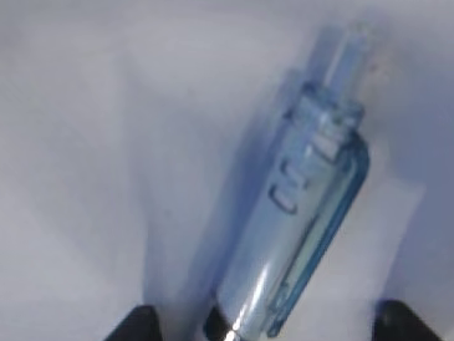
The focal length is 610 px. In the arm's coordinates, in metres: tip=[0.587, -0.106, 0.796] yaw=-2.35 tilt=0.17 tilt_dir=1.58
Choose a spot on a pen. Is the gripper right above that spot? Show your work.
Pen: pixel (315, 174)
Where the gripper would land: (264, 321)
Error right in the picture ≈ 0.009 m
Error up in the picture ≈ 0.036 m
Picture right, in the arm's axes = (cos(yaw), sin(yaw)) = (cos(-2.35), sin(-2.35)) = (-0.703, -0.711)
Picture up, in the arm's axes = (-sin(yaw), cos(yaw)) = (0.711, -0.703)
Move = error right · picture right + error up · picture up = 0.009 · (-0.703, -0.711) + 0.036 · (0.711, -0.703) = (0.019, -0.032) m
Goal = tip + move = (0.587, -0.106) + (0.019, -0.032) = (0.606, -0.138) m
Length of the move = √(0.019² + (-0.032)²) = 0.037 m
Lined up (within 0.02 m)? 0.037 ≥ 0.02, so no
